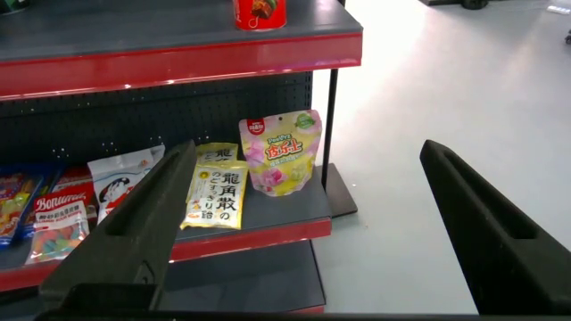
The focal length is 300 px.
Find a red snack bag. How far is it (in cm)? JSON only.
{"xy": [62, 209], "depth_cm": 64.7}
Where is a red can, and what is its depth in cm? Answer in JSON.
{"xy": [260, 14], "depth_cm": 34.6}
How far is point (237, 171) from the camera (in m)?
0.751
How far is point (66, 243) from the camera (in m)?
0.616
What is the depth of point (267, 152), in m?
0.640
